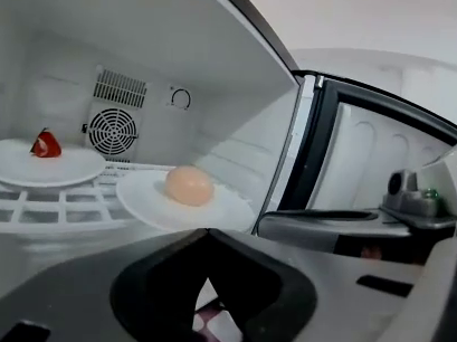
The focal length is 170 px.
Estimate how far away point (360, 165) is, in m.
0.190
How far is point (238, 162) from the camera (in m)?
0.291
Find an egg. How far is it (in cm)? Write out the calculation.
Position in the image: (189, 186)
Edges: (186, 203), (193, 166)
Apparent size = √((193 − 186)² + (203 − 166)²) = 38 px
Physical size ≈ 4.0 cm
Distance from the camera = focal length × physical size ÷ apparent size = 170 × 4.0 ÷ 38 = 17.9 cm
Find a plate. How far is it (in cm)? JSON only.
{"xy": [75, 171], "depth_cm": 15.6}
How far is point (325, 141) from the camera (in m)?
0.200
